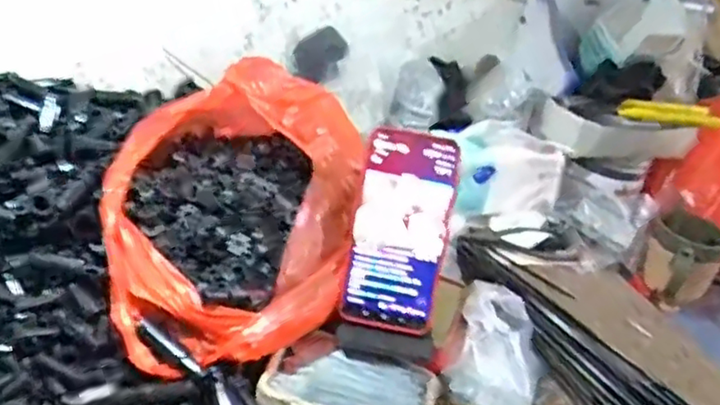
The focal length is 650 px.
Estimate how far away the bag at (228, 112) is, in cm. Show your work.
Edge pixels: (241, 58), (241, 363)
True span across the view ≈ 27.1 cm
Span in the image = 363 - 58 = 305 px
Distance = focal length * true span / span in the image = 650 * 27.1 / 305 = 57.8 cm
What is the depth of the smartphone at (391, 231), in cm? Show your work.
Edge pixels: (420, 131), (382, 328)
True span across the view ≈ 16.7 cm
Span in the image = sqrt((420 - 382)^2 + (328 - 131)^2) = 201 px
Distance = focal length * true span / span in the image = 650 * 16.7 / 201 = 54.0 cm
